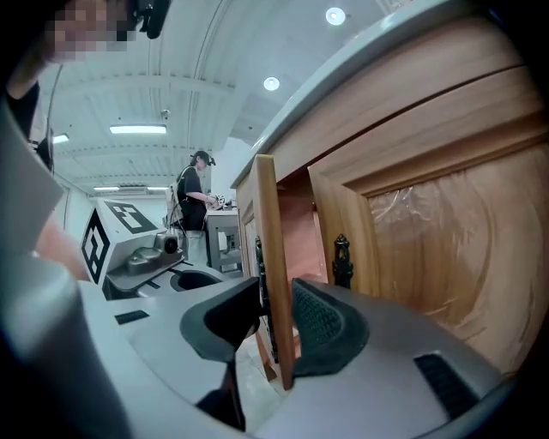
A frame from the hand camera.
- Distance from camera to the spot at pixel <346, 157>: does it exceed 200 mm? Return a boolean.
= False
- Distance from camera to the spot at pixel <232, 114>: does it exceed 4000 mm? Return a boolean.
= False
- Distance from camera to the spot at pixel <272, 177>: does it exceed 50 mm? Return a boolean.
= True
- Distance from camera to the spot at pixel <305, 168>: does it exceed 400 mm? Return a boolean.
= False
